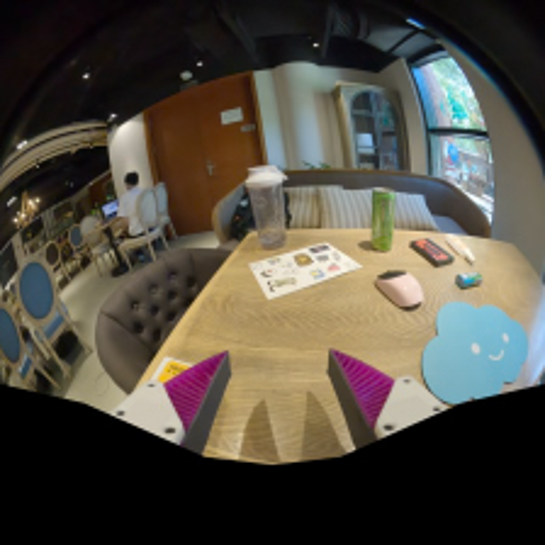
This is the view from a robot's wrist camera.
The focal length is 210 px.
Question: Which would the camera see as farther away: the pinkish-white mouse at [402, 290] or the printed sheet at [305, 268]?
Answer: printed sheet

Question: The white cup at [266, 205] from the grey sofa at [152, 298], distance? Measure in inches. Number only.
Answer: 19.3

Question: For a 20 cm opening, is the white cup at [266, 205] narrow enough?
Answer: yep

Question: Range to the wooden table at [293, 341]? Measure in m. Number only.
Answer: 0.293

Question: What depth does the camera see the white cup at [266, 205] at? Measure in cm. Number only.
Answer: 50.4

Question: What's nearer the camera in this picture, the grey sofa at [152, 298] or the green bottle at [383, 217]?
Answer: green bottle

